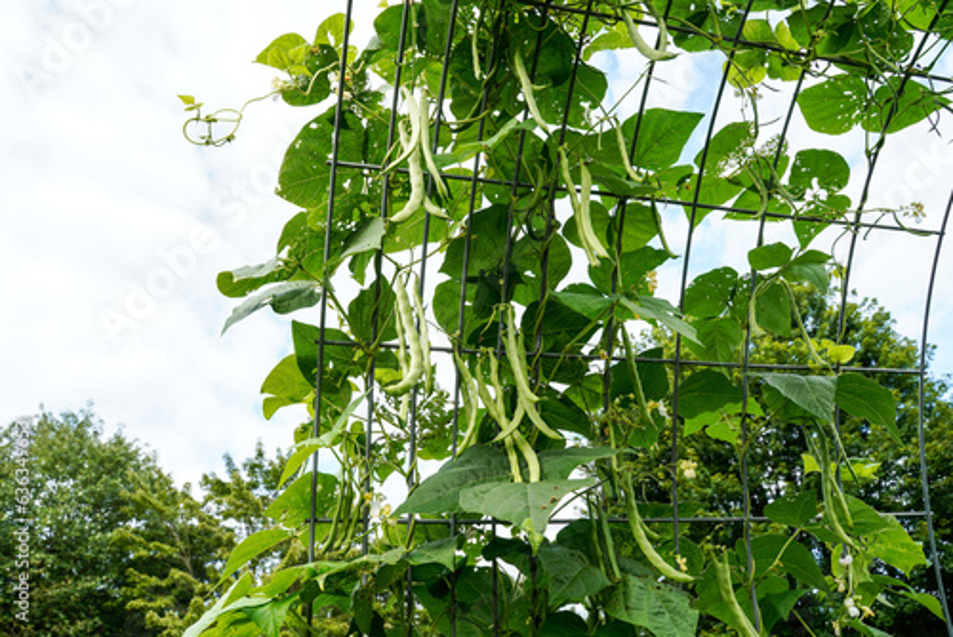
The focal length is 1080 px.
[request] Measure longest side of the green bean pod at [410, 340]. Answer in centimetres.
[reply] Approx. 13.2 centimetres
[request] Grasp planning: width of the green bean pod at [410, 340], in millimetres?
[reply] Approx. 14 millimetres
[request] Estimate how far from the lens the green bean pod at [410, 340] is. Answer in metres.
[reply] Approx. 1.315 metres
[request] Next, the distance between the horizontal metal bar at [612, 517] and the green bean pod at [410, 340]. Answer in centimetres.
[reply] Approx. 37.7 centimetres
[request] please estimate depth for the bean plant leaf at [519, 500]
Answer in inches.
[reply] Approx. 44.4 inches
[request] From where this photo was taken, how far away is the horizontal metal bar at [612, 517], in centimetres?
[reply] Approx. 144.4 centimetres
